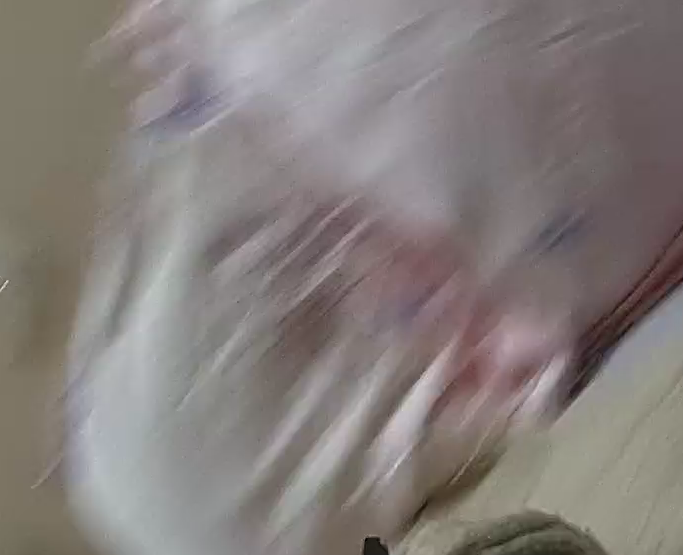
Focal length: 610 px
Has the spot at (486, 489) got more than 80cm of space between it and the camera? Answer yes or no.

no

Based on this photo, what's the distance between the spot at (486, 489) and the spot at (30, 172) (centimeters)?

That's roughly 50.6cm.

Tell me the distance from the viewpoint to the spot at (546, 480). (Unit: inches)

Somewhere near 11.2in.

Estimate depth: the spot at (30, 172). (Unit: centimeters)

54.5cm from the camera.

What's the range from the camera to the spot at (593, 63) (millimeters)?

Somewhere near 222mm.

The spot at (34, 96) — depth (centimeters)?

The camera is 50.7cm from the spot at (34, 96).

